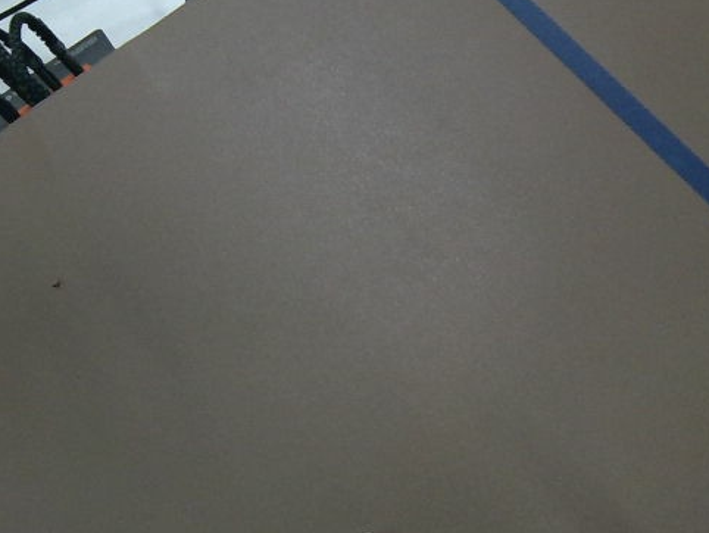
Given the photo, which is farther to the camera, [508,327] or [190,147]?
[190,147]

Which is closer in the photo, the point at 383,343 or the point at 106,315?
the point at 383,343

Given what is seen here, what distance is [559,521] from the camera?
212mm

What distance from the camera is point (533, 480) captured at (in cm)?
21.8

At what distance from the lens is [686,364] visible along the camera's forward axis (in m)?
0.222

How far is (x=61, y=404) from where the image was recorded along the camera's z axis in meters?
0.256

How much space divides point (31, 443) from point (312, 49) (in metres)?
0.192

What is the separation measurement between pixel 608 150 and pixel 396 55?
0.094 metres

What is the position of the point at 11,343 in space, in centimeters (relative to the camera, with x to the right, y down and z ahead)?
(-13.4, 3.0, 26.9)

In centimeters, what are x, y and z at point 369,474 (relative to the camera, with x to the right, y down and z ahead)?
(0.5, 7.1, 22.7)

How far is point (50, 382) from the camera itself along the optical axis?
26.0cm

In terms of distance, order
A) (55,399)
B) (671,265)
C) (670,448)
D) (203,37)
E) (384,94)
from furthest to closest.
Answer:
1. (203,37)
2. (384,94)
3. (55,399)
4. (671,265)
5. (670,448)

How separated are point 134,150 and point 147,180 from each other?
1.6 cm

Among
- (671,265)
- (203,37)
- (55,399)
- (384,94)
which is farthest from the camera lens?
(203,37)

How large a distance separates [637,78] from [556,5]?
1.85 inches

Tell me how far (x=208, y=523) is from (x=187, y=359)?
2.32 inches

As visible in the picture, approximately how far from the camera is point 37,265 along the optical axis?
27.9 cm

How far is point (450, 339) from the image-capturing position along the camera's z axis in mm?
239

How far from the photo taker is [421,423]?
0.231 meters

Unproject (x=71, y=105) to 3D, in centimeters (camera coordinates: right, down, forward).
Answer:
(-12.4, -7.1, 30.6)

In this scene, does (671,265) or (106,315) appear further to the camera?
(106,315)

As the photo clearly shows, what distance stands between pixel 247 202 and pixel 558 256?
0.121 metres

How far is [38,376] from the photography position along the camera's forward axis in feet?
0.858
